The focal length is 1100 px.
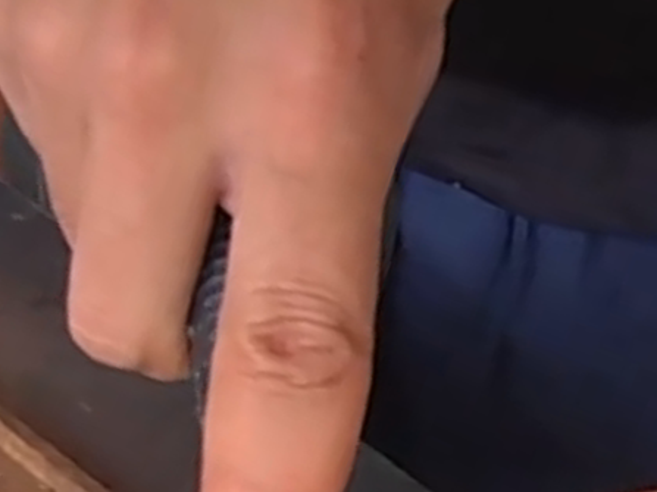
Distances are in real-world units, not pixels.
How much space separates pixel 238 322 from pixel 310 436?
19mm

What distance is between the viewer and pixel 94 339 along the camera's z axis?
178 millimetres

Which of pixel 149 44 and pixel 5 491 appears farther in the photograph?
pixel 5 491

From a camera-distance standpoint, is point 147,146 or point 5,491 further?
point 5,491

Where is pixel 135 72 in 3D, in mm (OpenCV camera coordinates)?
(-28, -25, 157)

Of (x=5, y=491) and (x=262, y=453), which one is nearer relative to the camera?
(x=262, y=453)

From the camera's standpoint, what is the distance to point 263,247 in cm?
15.6

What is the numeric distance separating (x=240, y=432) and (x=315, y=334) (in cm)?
1.7

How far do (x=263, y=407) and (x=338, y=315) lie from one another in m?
0.02

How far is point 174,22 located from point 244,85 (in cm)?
1.4

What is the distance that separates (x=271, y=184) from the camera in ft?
0.51

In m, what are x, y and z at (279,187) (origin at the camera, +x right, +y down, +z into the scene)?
(-0.007, -0.008, 0.156)

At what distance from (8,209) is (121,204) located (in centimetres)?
21.1

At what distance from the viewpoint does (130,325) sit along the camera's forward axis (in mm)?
175

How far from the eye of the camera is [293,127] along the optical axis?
0.513ft

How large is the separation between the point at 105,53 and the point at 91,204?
2.5cm

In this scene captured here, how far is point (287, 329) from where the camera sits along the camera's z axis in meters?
0.15

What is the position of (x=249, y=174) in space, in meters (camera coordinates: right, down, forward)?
(-0.011, -0.010, 0.158)

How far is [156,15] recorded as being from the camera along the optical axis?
158 millimetres

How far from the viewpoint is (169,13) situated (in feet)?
0.52

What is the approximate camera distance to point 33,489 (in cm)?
21.2
